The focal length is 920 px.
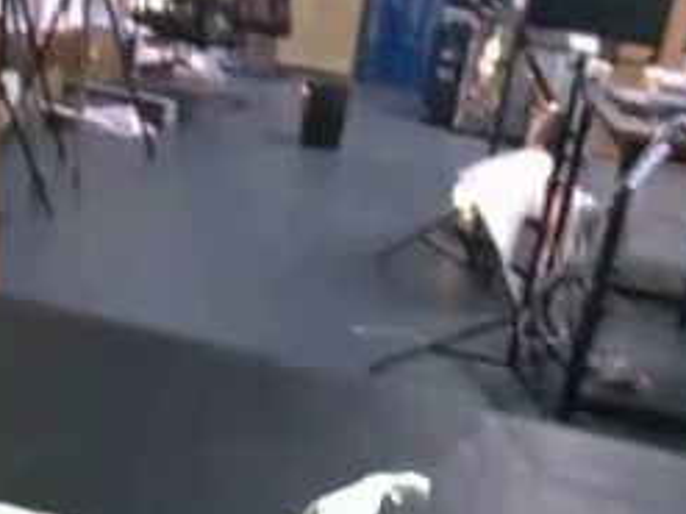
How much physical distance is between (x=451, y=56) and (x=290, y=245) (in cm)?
365.3

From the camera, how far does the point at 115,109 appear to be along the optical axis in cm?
511.2

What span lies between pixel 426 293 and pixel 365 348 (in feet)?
1.987

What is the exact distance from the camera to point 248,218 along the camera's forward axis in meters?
3.730

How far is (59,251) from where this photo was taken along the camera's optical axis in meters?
3.052

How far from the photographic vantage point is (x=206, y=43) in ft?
20.938

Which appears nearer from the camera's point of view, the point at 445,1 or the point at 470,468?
the point at 470,468

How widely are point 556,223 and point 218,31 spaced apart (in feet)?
15.637

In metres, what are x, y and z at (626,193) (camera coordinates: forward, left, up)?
(1.995, -0.594, 0.129)

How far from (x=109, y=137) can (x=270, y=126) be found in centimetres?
113.4

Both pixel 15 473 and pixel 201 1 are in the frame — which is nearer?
pixel 15 473

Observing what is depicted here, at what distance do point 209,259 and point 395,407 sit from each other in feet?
8.931

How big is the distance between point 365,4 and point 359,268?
421.3 centimetres

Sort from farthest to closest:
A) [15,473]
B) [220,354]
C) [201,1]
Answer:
[201,1] > [220,354] > [15,473]

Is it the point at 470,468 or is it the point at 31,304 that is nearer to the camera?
the point at 470,468

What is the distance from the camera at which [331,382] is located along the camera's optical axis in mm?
523

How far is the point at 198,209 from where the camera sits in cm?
376.1

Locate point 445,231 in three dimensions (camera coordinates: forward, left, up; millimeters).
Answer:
(3903, -423, 95)

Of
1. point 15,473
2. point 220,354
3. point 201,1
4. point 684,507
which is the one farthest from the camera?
point 201,1

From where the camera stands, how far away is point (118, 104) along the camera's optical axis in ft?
17.155

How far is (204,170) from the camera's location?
436.4 centimetres

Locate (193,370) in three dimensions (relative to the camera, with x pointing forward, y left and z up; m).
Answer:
(0.513, 0.086, -0.065)

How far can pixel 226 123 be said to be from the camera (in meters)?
5.418
